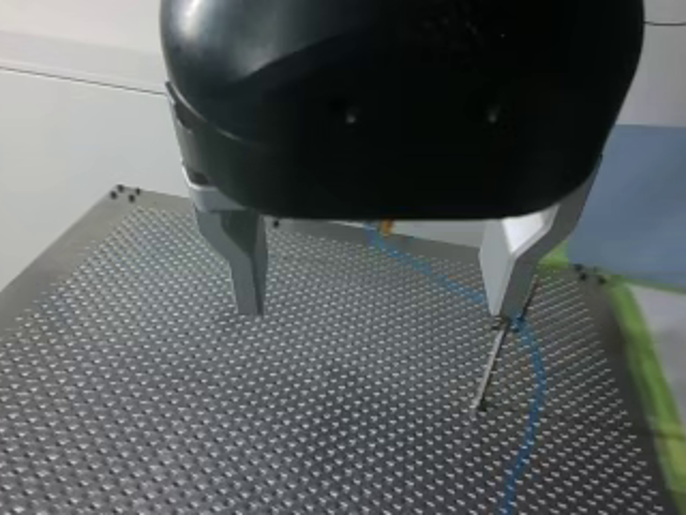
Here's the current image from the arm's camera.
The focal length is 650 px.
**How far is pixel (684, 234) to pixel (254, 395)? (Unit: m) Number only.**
0.912

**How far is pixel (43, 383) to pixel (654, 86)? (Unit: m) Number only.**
1.439

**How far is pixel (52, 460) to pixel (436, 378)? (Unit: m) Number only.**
0.421

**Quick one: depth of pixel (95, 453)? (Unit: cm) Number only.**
59.9

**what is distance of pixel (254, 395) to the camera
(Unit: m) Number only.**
0.700

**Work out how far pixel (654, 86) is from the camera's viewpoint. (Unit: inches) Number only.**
60.4

